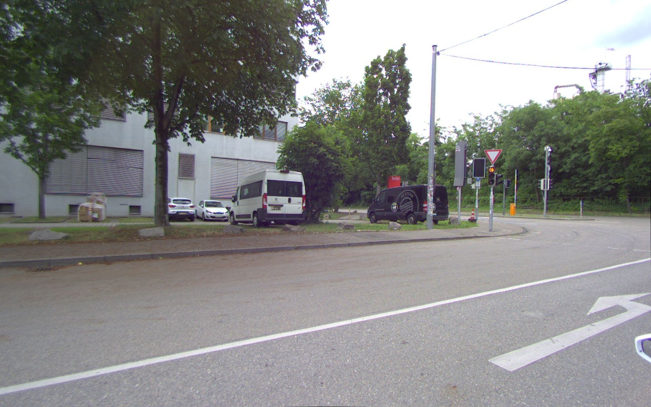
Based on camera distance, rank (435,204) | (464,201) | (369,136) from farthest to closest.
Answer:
(464,201), (369,136), (435,204)

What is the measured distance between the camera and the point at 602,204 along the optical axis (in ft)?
113

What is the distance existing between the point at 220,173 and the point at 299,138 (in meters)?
13.1

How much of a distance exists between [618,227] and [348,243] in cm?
1655

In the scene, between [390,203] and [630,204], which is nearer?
[390,203]

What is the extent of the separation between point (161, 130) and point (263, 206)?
4.65m

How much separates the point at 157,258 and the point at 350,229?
8071mm

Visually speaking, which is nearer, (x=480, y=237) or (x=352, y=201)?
(x=480, y=237)

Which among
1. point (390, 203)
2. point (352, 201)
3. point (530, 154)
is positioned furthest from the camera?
point (352, 201)

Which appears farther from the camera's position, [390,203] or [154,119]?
[390,203]

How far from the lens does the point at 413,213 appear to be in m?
19.4

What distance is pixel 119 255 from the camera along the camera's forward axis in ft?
26.5

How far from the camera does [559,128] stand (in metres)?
36.2

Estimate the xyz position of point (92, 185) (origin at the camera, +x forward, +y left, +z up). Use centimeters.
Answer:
(2404, 1697, 143)

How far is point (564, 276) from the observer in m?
6.86

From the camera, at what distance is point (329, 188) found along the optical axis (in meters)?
19.3

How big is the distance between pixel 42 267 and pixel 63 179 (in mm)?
20439

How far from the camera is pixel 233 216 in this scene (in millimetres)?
17152

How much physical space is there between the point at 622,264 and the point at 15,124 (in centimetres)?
2606

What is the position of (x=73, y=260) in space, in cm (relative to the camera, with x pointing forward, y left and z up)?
(760, 580, -119)

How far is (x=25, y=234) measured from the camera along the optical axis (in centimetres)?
981

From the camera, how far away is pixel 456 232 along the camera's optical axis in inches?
596

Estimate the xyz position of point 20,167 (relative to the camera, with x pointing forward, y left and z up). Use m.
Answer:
(21.90, 20.14, 2.45)
